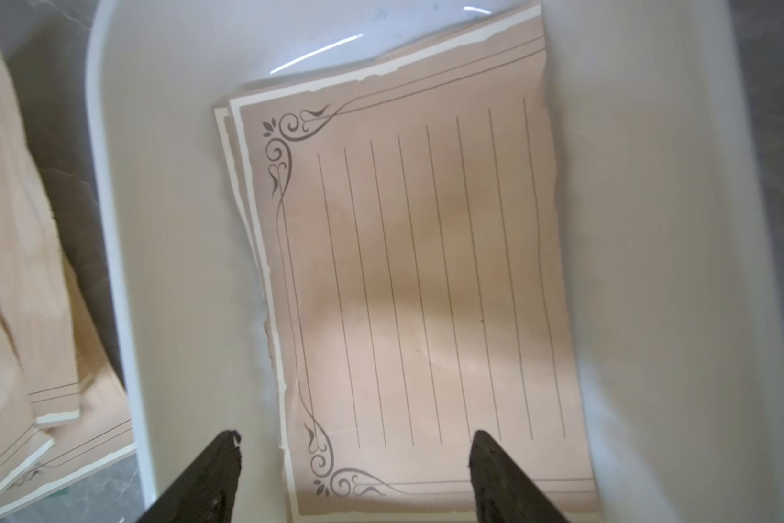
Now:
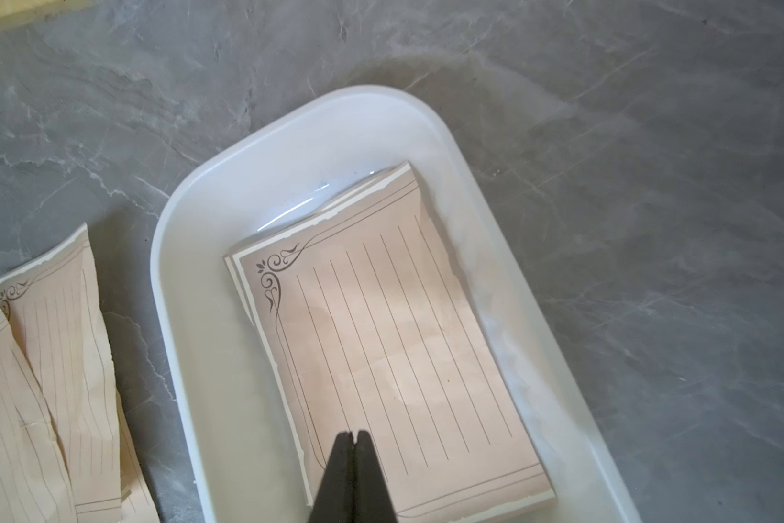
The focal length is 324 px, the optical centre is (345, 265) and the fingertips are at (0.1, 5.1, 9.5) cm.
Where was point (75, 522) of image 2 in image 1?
[30, 412]
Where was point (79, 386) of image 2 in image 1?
[15, 254]
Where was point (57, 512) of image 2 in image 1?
[9, 402]
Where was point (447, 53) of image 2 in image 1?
out of view
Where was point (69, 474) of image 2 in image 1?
[19, 360]
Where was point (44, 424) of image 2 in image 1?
out of view
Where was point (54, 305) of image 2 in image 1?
out of view
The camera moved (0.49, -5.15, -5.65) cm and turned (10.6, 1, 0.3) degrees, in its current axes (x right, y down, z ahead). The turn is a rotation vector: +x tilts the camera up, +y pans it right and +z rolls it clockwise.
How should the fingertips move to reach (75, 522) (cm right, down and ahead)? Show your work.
Same point in image 1: (30, 412)
Lens distortion: small
Without the rotation = (30, 412) rotated by (-10.6, -1, -0.3) degrees = (-17, 498)
Disparity in x = -17 - 75 = -92 px
Pixels from centre = -17 - 345 = -362 px
Depth = (focal length · move right - pixels from centre · move ahead) / disparity = (324 · 0.49 - (-362) · (-5.65)) / (-92) = (158.76 - 2045.3) / (-92) = -1886.54 / (-92) = 20.5 cm
Right of the camera ≈ -17.3 cm
Down from the camera ≈ 15.2 cm
Offset = (right, down, depth) - fingertips = (-17.3, 15.2, 20.5) - (0.1, 5.1, 9.5) = (-17.4, 10.1, 11.0) cm
Between the fingers? no
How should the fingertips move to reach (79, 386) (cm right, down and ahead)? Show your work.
Same point in image 1: (15, 254)
Lens distortion: small
Without the rotation = (15, 254) rotated by (-10.6, -1, -0.3) degrees = (-1, 316)
Disparity in x = -1 - 79 = -80 px
Pixels from centre = -1 - 345 = -346 px
Depth = (focal length · move right - pixels from centre · move ahead) / disparity = (324 · 0.49 - (-346) · (-5.65)) / (-80) = (158.76 - 1954.9) / (-80) = -1796.14 / (-80) = 22.5 cm
Right of the camera ≈ -18.7 cm
Down from the camera ≈ 7.9 cm
Offset = (right, down, depth) - fingertips = (-18.7, 7.9, 22.5) - (0.1, 5.1, 9.5) = (-18.8, 2.8, 13.0) cm
Between the fingers? no
